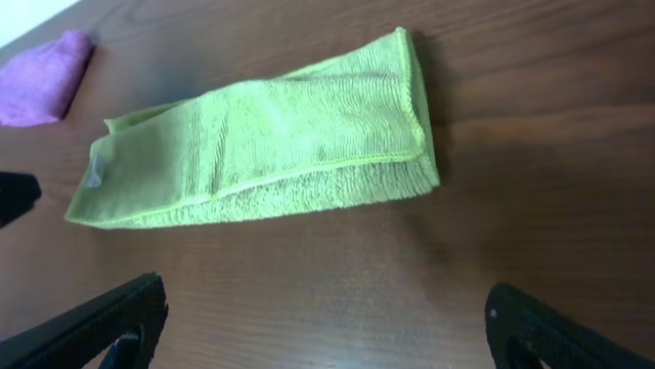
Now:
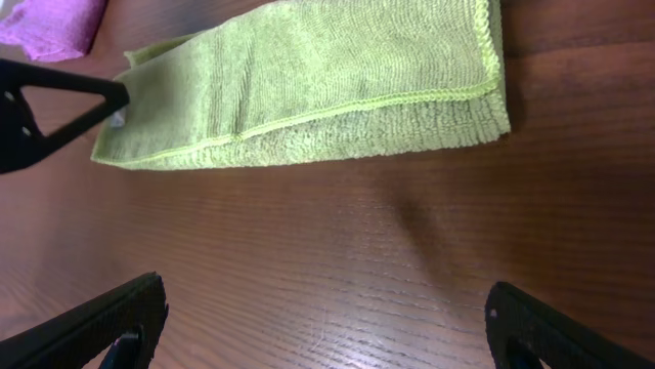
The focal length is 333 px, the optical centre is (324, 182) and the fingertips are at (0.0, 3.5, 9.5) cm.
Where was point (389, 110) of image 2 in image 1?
[344, 170]
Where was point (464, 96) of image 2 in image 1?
[401, 158]
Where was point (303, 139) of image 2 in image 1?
[273, 196]
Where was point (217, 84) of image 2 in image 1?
[194, 149]
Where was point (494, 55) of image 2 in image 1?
[420, 128]
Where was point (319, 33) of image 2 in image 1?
[284, 108]
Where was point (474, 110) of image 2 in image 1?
[410, 169]
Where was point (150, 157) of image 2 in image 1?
[128, 216]
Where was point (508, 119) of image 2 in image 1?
[436, 175]
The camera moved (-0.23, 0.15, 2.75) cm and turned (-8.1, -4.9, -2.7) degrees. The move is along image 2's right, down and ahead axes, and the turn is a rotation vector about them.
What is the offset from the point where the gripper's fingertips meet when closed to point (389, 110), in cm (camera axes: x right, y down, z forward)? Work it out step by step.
Match in image 1: (344, 170)
Lens distortion: small
Corrected for the turn = (344, 170) rotated by (8.1, 4.9, 2.7) degrees = (375, 124)
Disparity in x = 375 - 389 = -14 px
Pixels from centre = 375 - 324 = 51 px
Depth = (focal length * move right - pixels from centre * move ahead) / disparity = (333 * (-0.23) - 51 * 2.75) / (-14) = (-76.59 - 140.25) / (-14) = -216.84 / (-14) = 15.5 cm
Right of the camera = (x - centre x) * depth / focal length = (389 - 324) * 15.5 / 333 = 3.0 cm
Down from the camera = (y - centre y) * depth / focal length = (110 - 182) * 15.5 / 333 = -3.4 cm
From the fingertips = (right, down, depth) - fingertips = (3.0, -3.4, 15.5) - (0.0, 3.5, 9.5) = (3.0, -6.9, 6.0) cm
Between the fingers? no
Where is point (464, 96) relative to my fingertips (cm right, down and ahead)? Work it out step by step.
Match in image 1: (401, 158)
Lens distortion: small
Corrected for the turn = (401, 158) rotated by (8.1, 4.9, 2.7) degrees = (436, 113)
Disparity in x = 436 - 464 = -28 px
Pixels from centre = 436 - 324 = 112 px
Depth = (focal length * move right - pixels from centre * move ahead) / disparity = (333 * (-0.23) - 112 * 2.75) / (-28) = (-76.59 - 308) / (-28) = -384.59 / (-28) = 13.7 cm
Right of the camera = (x - centre x) * depth / focal length = (464 - 324) * 13.7 / 333 = 5.8 cm
Down from the camera = (y - centre y) * depth / focal length = (96 - 182) * 13.7 / 333 = -3.5 cm
From the fingertips = (right, down, depth) - fingertips = (5.8, -3.5, 13.7) - (0.0, 3.5, 9.5) = (5.8, -7.0, 4.2) cm
Between the fingers? no
